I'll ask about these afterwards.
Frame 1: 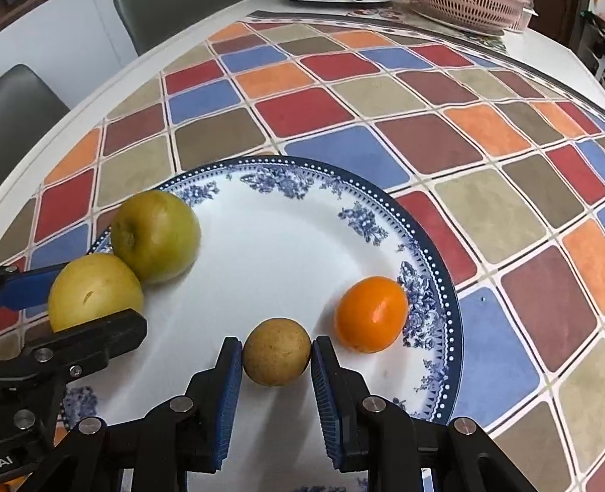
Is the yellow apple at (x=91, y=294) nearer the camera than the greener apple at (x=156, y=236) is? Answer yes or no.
yes
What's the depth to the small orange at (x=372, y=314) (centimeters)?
12.1 centimetres
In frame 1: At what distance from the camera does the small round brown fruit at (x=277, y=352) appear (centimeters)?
10.6 centimetres
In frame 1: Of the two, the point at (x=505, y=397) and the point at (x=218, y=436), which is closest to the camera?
the point at (x=218, y=436)
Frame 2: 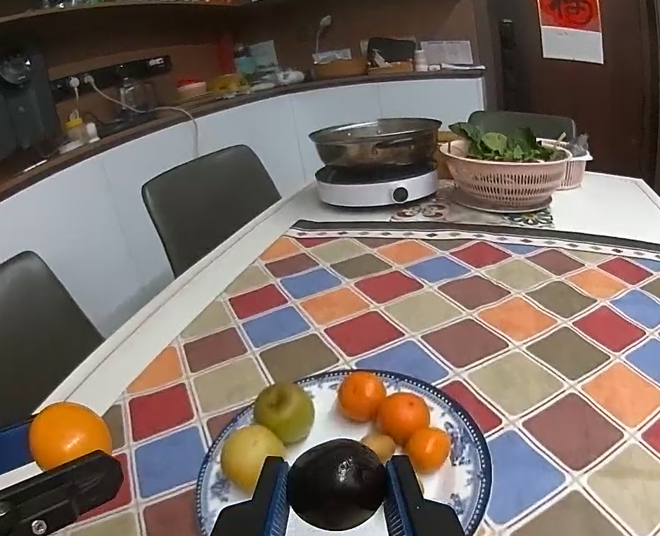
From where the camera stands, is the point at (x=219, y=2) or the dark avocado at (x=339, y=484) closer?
the dark avocado at (x=339, y=484)
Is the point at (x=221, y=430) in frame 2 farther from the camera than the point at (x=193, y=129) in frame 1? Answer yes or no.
yes
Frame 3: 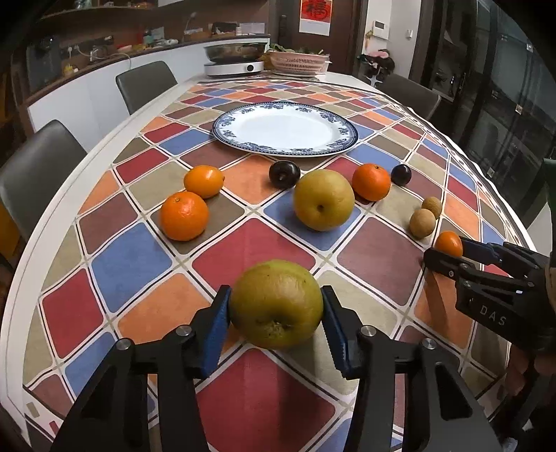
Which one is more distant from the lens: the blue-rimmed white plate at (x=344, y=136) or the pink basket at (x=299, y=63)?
the pink basket
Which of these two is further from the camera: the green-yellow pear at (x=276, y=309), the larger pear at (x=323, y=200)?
the larger pear
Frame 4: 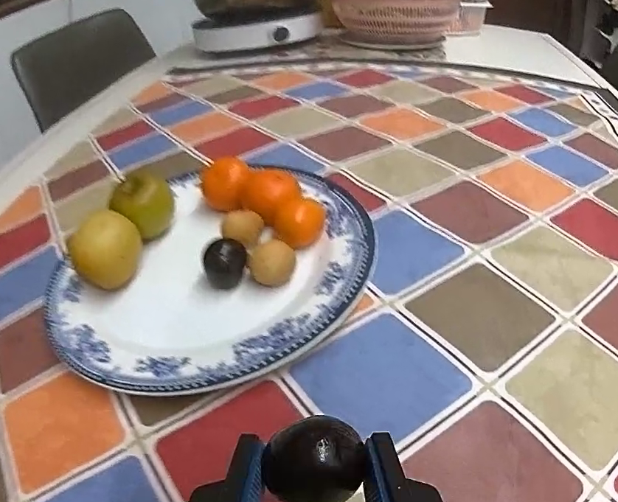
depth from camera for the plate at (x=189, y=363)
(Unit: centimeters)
21.7 centimetres
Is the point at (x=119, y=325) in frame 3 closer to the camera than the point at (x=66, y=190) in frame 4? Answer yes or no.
yes
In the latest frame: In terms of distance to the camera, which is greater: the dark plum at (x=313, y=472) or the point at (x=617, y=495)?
the point at (x=617, y=495)
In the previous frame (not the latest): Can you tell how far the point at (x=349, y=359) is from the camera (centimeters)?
6.3 centimetres
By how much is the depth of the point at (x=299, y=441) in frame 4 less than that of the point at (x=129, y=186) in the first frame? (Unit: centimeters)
11.1 centimetres
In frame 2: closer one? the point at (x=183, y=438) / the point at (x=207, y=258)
the point at (x=183, y=438)
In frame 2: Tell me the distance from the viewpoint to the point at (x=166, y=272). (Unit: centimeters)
129.6 centimetres
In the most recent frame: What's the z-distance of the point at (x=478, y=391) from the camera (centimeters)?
20.1 centimetres
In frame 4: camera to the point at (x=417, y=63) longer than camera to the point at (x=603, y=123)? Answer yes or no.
yes
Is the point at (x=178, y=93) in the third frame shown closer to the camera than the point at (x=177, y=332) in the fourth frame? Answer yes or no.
no
